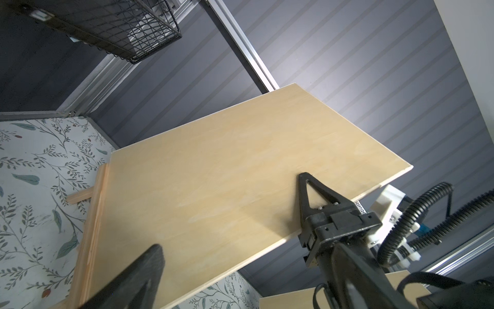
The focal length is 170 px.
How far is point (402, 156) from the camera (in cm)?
56.1
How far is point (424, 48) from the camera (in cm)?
49.0
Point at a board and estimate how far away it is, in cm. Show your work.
Location: (201, 188)
Edges: (95, 257), (340, 115)
Size in pixels = √((340 − 95)² + (257 − 115)²) = 283 px
Real size ≈ 42.6 cm
Distance from the camera = focal length × real size ÷ size in pixels = 170 × 42.6 ÷ 283 = 25.6 cm
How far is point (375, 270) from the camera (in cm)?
15.2
